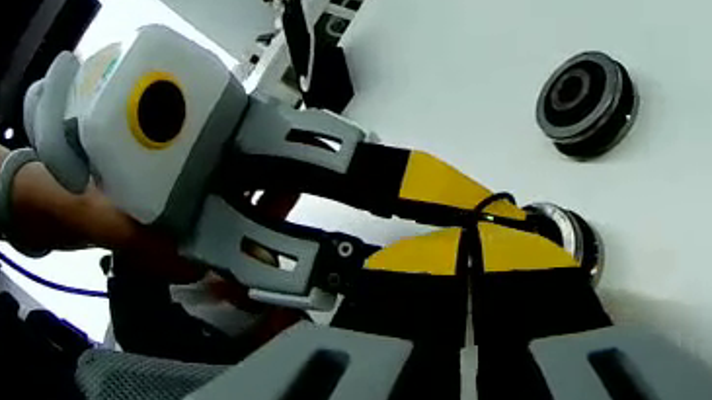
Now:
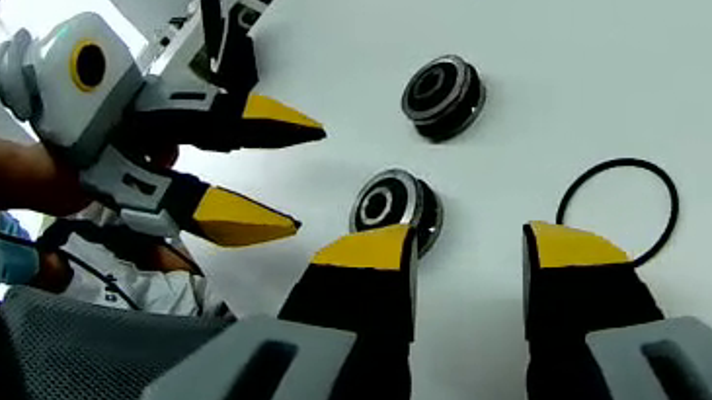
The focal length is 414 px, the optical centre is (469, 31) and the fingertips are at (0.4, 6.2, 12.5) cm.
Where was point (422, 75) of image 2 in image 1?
[559, 78]
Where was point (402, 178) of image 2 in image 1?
[552, 214]
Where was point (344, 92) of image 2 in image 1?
[460, 104]
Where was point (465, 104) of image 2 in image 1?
[618, 113]
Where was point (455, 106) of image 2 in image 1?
[608, 117]
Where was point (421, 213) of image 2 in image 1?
[580, 258]
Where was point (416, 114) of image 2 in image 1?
[559, 130]
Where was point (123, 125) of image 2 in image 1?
[225, 166]
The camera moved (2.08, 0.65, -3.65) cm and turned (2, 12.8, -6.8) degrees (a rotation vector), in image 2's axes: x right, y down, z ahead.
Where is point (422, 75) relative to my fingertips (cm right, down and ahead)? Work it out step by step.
In image 1: (559, 78)
Lens distortion: small
Corrected for the turn = (559, 78) rotated by (-2, -12.8, 6.8) degrees = (459, 96)
Shift in x = 459 - 422 = 37 px
Pixels from centre = 459 - 469 = -10 px
Depth = (focal length * move right - pixels from centre * move ahead) / shift = (414 * 2.08 - (-10) * (-3.65)) / 37 = (861.12 - 36.5) / 37 = 824.62 / 37 = 22.3 cm
Right of the camera = (x - centre x) * depth / focal length = (422 - 469) * 22.3 / 414 = -2.5 cm
Down from the camera = (y - centre y) * depth / focal length = (75 - 31) * 22.3 / 414 = 2.4 cm
Offset = (right, down, depth) - fingertips = (-2.5, 2.4, 22.3) - (0.4, 6.2, 12.5) = (-2.9, -3.8, 9.8) cm
Between the fingers? no
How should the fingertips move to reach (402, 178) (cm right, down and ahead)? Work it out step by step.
In image 1: (552, 214)
Lens distortion: too large to triangulate
Depth by eye: about 17.1 cm
Right of the camera: about -2.9 cm
Down from the camera: about 6.4 cm
Offset = (right, down, depth) - fingertips = (-2.9, 6.4, 17.1) - (0.4, 6.2, 12.5) = (-3.3, 0.2, 4.6) cm
Between the fingers? no
